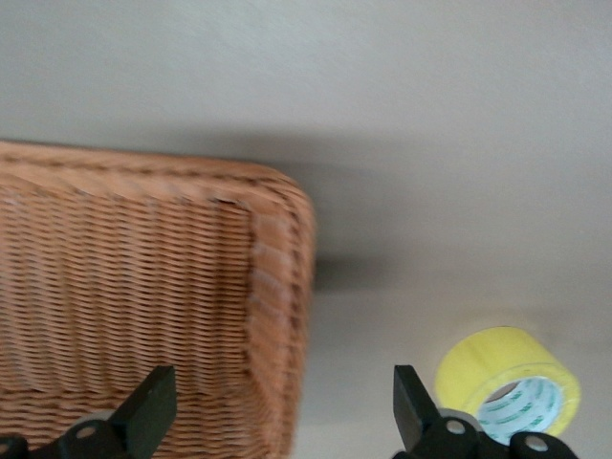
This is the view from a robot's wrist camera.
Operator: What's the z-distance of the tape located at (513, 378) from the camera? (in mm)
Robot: The tape located at (513, 378) sits about 300 millimeters away.
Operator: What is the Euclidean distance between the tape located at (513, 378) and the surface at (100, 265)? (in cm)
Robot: Somewhere around 33.2 centimeters.
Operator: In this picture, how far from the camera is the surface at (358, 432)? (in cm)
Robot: Looks like 36.6 centimeters.
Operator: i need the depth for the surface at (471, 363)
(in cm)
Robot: 32.2 centimeters.
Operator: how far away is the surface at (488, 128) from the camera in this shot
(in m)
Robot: 0.269 meters from the camera.
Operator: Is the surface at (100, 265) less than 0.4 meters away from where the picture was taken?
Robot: yes
